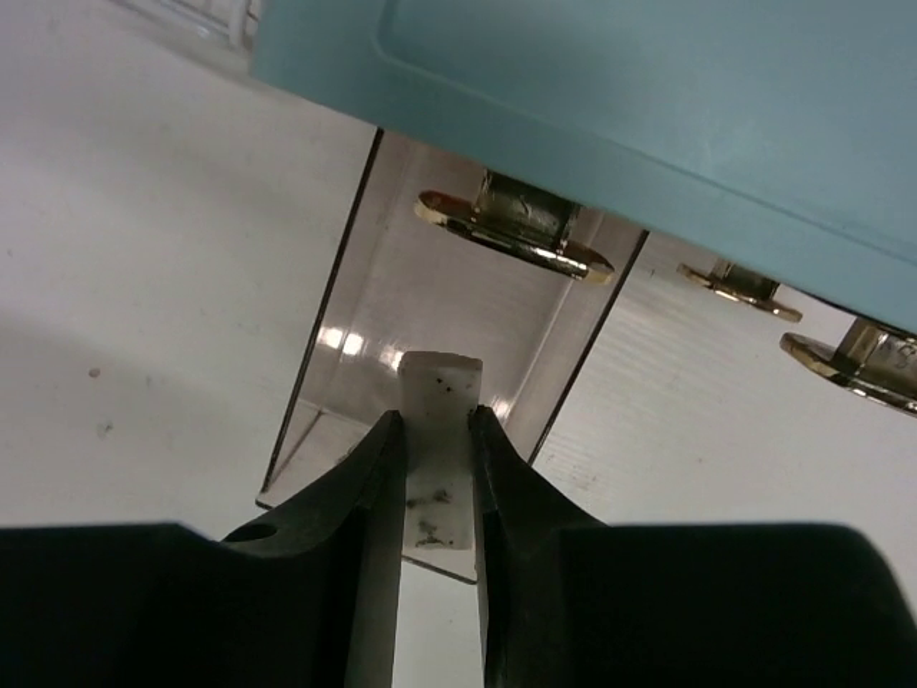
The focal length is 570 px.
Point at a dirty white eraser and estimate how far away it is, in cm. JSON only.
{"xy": [440, 383], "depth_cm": 13.9}
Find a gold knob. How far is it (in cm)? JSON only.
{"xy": [731, 280], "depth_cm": 17.4}
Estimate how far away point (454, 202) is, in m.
0.11
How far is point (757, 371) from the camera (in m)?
0.23
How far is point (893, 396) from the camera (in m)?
0.11
